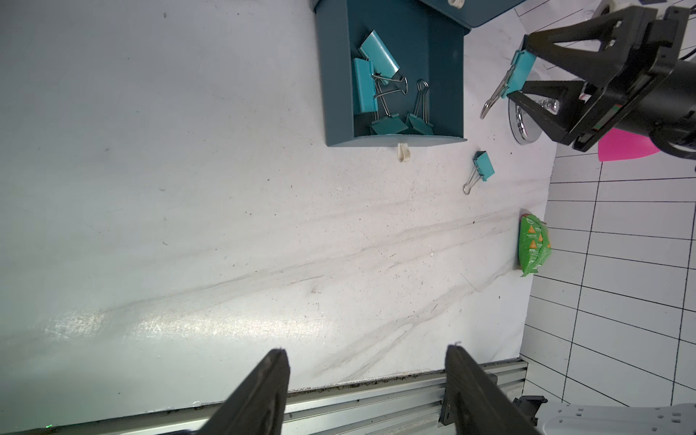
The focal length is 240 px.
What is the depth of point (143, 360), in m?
0.202
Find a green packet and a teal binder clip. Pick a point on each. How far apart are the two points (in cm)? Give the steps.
Green packet: pixel (535, 243), depth ≈ 58.8 cm
Teal binder clip: pixel (482, 162), depth ≈ 46.5 cm
Offset across the image ≈ 24.5 cm
Depth offset = 58.8 - 46.5 = 12.3 cm
Total distance = sqrt(offset across the image^2 + depth offset^2) = sqrt(24.5^2 + 12.3^2) = 27.4 cm
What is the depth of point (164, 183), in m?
0.201
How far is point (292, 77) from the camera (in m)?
0.255
